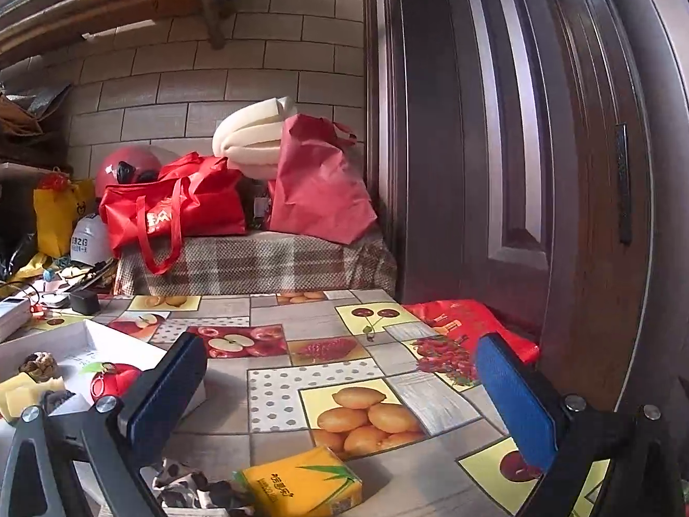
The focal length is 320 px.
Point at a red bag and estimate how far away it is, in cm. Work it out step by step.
Position in the image: (320, 195)
Edges: (277, 170), (365, 187)
Size in the image = √((365 − 277)² + (187 − 170)²) = 90 px
Actual size ≈ 22.7 cm
Depth = focal length × actual size / size in the image = 320 × 22.7 / 90 = 80.7 cm
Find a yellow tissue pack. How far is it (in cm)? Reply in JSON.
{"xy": [302, 488], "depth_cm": 15.9}
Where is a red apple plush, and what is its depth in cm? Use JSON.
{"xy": [115, 378], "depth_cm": 22.1}
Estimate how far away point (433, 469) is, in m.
0.201
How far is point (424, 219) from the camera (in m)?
0.839
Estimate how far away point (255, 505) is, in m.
0.142
